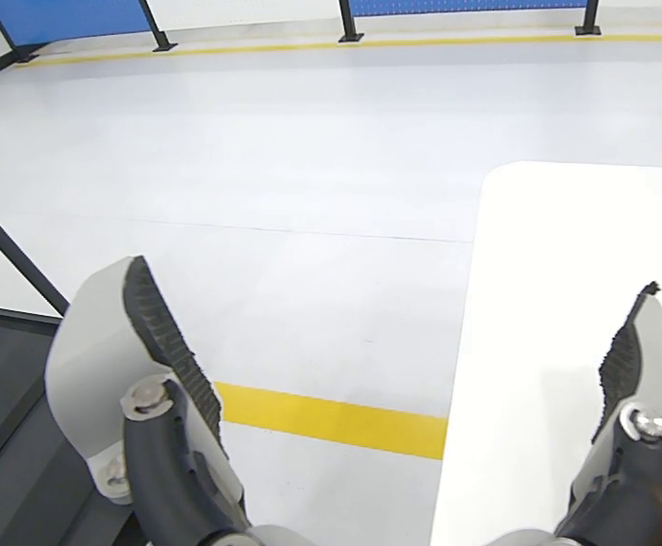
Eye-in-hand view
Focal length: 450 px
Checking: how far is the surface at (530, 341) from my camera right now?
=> About 0.317 meters.
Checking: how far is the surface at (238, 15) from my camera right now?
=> About 2.971 meters.
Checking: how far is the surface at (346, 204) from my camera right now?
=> About 1.619 meters.
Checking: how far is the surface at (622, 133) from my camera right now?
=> About 1.580 meters.
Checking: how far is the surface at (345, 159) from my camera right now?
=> About 1.817 meters.
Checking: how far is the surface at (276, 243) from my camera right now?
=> About 1.550 meters.
